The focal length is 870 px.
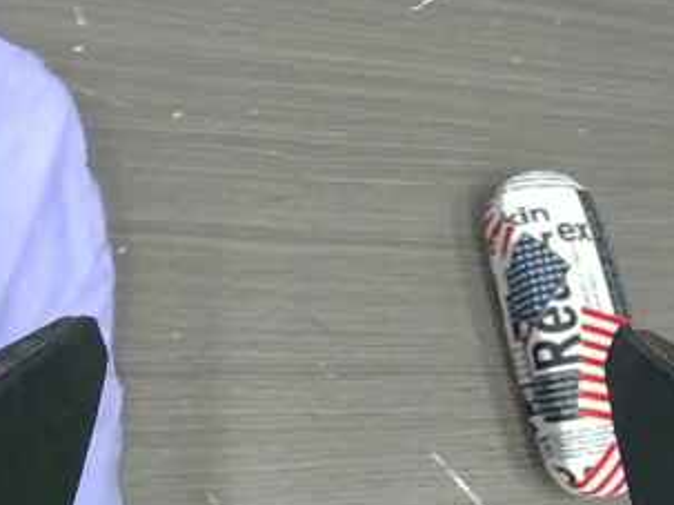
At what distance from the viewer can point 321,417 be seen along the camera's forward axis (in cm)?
39.5

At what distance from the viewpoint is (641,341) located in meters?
0.134

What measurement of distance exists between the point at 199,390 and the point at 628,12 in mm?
345

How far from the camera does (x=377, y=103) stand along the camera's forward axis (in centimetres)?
45.3

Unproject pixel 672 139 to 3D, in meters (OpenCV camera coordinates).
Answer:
(0.197, -0.067, 0.503)

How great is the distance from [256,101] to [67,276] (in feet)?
0.468

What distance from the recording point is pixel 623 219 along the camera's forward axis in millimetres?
476

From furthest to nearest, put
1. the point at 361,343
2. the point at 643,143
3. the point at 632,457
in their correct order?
the point at 643,143 > the point at 361,343 > the point at 632,457

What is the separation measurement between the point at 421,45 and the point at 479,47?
0.036 meters

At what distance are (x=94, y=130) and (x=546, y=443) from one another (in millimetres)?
255

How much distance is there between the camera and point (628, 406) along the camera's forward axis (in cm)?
13.7

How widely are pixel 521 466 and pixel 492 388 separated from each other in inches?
1.54

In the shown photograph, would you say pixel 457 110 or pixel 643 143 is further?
pixel 643 143

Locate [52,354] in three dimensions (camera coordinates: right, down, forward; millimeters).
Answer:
(-41, 15, 129)

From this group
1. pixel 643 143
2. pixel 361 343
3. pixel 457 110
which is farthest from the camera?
pixel 643 143

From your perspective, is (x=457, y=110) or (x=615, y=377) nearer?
(x=615, y=377)

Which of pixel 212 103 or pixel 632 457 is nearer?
pixel 632 457

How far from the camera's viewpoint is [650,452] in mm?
126

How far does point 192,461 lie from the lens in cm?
37.4

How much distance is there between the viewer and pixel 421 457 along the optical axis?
403mm

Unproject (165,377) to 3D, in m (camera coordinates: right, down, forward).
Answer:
(-0.074, 0.054, 0.381)

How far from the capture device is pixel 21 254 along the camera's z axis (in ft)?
1.060

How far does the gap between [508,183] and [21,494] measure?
0.343 meters
